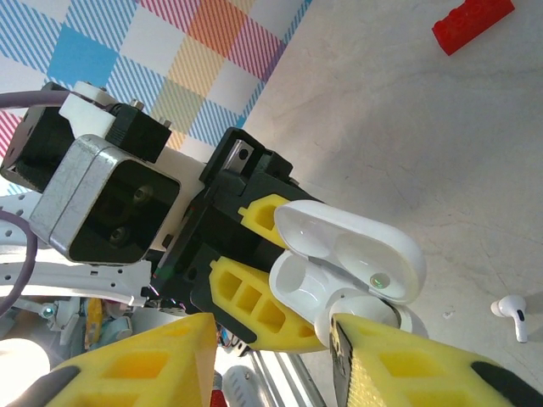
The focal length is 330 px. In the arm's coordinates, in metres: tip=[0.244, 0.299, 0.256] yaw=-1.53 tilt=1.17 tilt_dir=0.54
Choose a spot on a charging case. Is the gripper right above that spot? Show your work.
Charging case: pixel (344, 254)
Going straight down, the gripper lands at: (527, 359)
Error right in the image ≈ 0.012 m, ignoring height (the point only appears left of the landing spot because of the viewpoint)
Error up in the image ≈ 0.024 m
Image right, in the arm's axes = (cos(yaw), sin(yaw)) = (cos(-1.53), sin(-1.53)) = (0.041, -0.999)
Image up, in the arm's axes = (-sin(yaw), cos(yaw)) = (0.999, 0.041)
Move = error right × image right + error up × image up = 0.012 × (0.041, -0.999) + 0.024 × (0.999, 0.041) = (0.024, -0.011) m
Goal = tip + move = (0.244, 0.299) + (0.024, -0.011) = (0.268, 0.288) m
Length of the move = √(0.024² + (-0.011)²) = 0.026 m
Lined up (within 0.02 m)? 0.026 ≥ 0.02, so no
